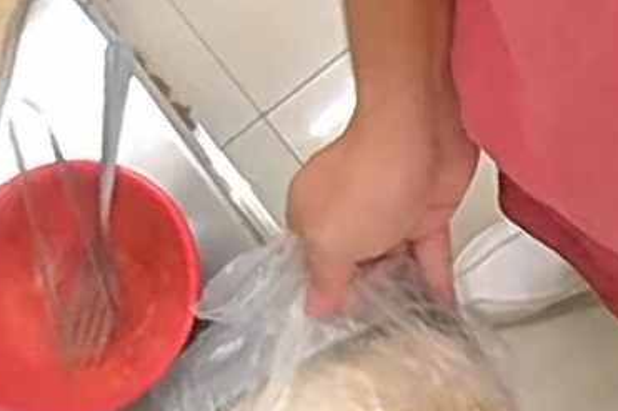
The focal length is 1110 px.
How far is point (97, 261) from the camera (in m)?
0.569
